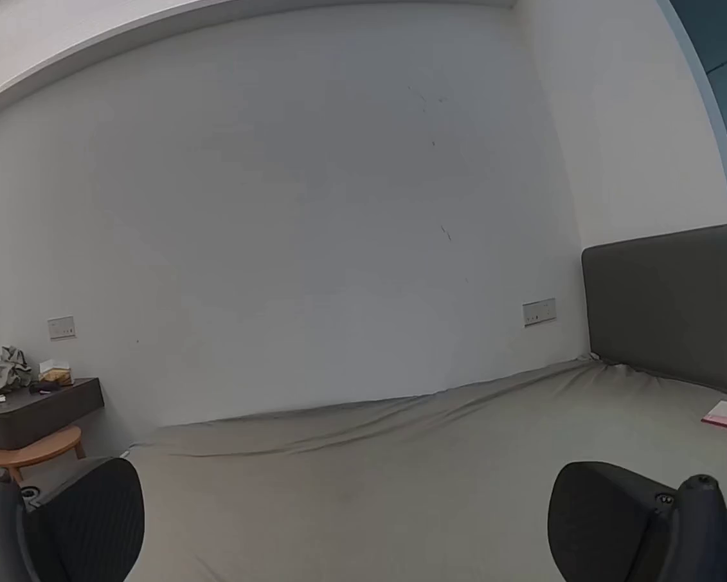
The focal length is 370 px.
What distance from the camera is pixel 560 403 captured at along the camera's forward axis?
1.090 metres

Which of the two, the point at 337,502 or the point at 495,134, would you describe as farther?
the point at 495,134

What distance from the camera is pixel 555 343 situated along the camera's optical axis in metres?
1.535

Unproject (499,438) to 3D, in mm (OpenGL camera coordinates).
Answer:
(393, -421, -952)

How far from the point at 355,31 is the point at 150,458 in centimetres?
198.6

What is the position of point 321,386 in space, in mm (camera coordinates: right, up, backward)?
(-170, -386, -1444)

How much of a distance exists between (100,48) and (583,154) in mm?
2379

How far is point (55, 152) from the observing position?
1319 millimetres

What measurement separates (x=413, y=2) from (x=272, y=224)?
4.439ft

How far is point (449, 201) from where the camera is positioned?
1.487 meters

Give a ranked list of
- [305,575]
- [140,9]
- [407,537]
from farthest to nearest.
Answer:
[140,9] → [407,537] → [305,575]

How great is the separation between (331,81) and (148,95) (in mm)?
874

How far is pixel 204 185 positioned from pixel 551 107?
5.498 ft

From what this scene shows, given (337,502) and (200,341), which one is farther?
(200,341)

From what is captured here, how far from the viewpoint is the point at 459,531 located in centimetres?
58.9

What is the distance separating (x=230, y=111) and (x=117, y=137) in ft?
1.870

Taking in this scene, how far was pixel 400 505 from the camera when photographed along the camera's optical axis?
713 mm

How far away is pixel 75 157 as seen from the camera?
133.3 cm

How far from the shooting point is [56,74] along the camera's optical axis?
4.100ft

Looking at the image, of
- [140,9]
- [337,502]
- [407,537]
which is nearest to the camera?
[407,537]

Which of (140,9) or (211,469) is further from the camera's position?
(140,9)

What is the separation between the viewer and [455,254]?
4.887 ft

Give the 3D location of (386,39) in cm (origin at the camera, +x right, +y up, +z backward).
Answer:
(12.1, 118.5, -146.4)
